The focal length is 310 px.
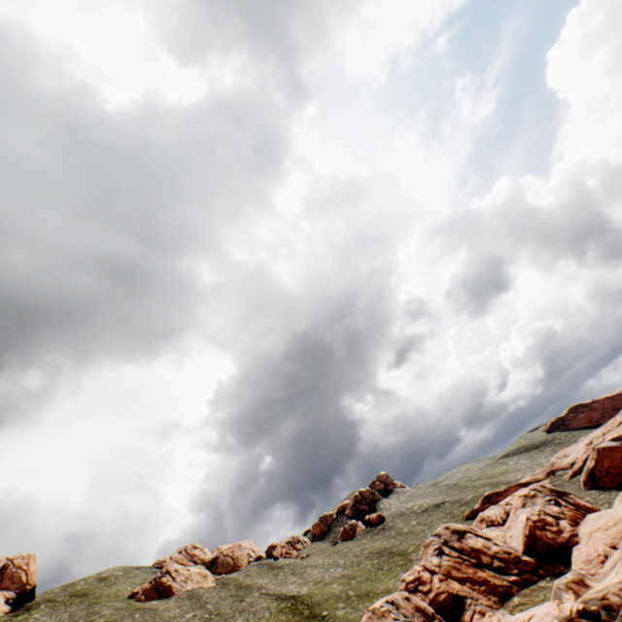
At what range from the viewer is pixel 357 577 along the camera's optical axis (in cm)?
5538

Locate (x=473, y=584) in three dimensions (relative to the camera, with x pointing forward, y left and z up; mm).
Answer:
(36219, -18958, -31861)

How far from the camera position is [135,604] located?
64.3m

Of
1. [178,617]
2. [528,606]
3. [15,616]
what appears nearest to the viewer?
[528,606]

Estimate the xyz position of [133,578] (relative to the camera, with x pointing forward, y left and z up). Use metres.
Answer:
(78.25, 44.63, -67.37)

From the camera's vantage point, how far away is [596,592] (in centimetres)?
2622

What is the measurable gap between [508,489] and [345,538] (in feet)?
137

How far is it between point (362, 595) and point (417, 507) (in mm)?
36846

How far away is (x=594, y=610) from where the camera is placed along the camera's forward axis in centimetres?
2498

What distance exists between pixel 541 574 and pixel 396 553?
30900mm

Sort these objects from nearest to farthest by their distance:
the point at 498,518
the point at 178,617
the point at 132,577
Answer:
the point at 498,518
the point at 178,617
the point at 132,577

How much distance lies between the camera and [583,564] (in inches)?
1314

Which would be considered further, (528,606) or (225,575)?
(225,575)

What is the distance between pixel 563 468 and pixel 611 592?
4955cm

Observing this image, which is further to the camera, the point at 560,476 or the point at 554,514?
the point at 560,476

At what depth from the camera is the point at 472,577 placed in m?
36.9

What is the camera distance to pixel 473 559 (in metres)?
38.7

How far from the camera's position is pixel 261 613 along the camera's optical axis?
51.8 meters

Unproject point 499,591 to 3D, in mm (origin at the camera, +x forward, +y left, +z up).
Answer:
(35156, -21259, -31696)

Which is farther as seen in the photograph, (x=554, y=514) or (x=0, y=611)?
(x=0, y=611)

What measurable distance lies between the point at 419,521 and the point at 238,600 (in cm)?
4091

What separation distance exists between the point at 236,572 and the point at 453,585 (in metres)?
57.7

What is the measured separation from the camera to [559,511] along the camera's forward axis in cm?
4175
